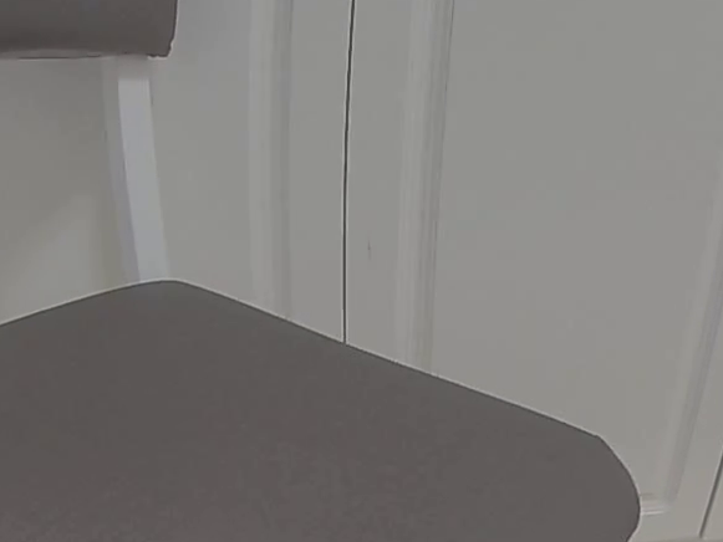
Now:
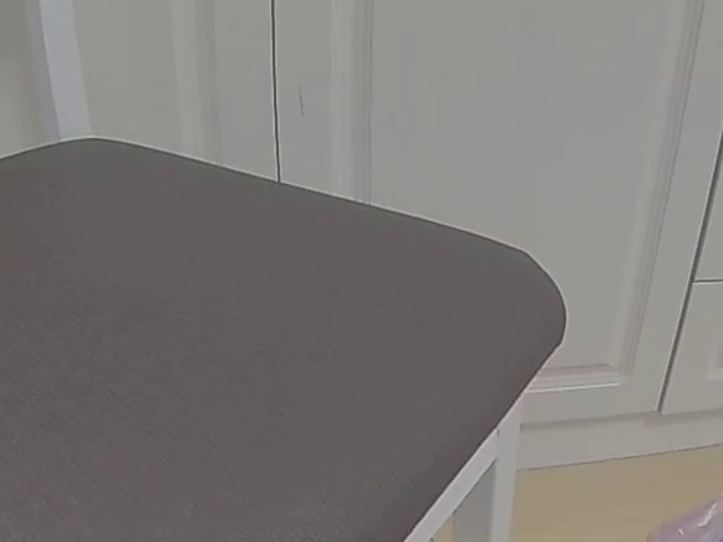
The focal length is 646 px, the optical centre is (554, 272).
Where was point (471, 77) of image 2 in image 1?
[531, 228]
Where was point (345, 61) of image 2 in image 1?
[413, 211]
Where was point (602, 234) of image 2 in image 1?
[652, 373]
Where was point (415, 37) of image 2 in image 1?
[480, 190]
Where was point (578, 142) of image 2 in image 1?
[631, 288]
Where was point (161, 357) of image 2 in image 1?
out of view
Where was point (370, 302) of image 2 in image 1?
[466, 502]
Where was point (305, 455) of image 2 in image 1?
out of view
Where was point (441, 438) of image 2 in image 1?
out of view
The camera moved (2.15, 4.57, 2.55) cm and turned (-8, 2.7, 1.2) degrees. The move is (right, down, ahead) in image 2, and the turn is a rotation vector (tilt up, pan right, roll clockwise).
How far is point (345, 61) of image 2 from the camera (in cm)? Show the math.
Match in image 1: (413, 211)
Lens distortion: too large to triangulate
Estimated depth ≈ 47.6 cm
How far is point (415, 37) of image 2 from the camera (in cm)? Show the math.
Match in image 1: (480, 190)
Lens distortion: too large to triangulate
Estimated depth ≈ 48.3 cm
